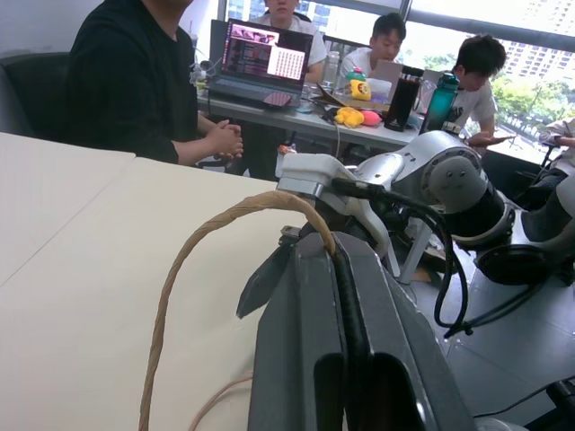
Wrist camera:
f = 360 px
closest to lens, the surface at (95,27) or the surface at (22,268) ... the surface at (22,268)
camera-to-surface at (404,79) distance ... 103.7 cm
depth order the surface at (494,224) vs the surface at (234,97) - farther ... the surface at (234,97)
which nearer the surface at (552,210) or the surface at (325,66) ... the surface at (552,210)
